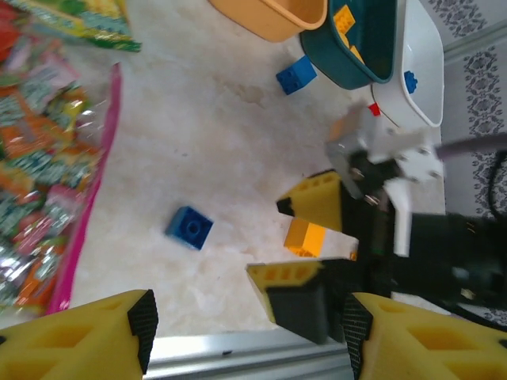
Am I right that the blue lego at column 188, row 227 is wider than 0.7 inches? True or false?
Answer:
True.
Along the viewing direction, how far away is the orange-yellow brick at column 305, row 237, in inches?
Answer:
14.7 inches.
Find the real distance, not the image one, between the blue lego at column 188, row 227 and the dark teal container at column 372, row 33. Measure in inches.
Answer:
19.4 inches.
depth from camera for the blue lego at column 188, row 227
Measure in inches.
Answer:
11.4 inches.
